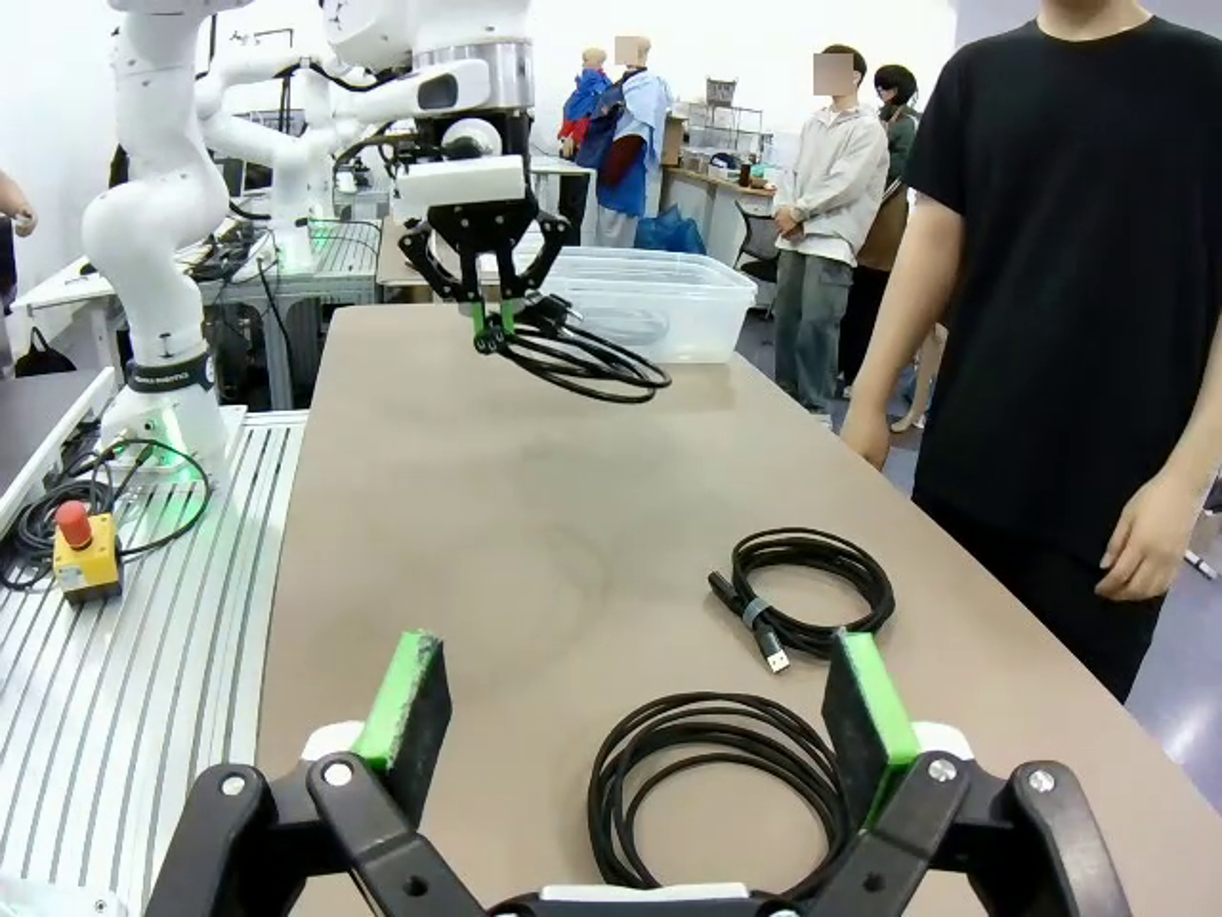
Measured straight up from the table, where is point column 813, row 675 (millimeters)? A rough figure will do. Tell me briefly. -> It's 0 millimeters up.
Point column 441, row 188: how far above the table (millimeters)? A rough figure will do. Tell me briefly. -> Its height is 276 millimeters.
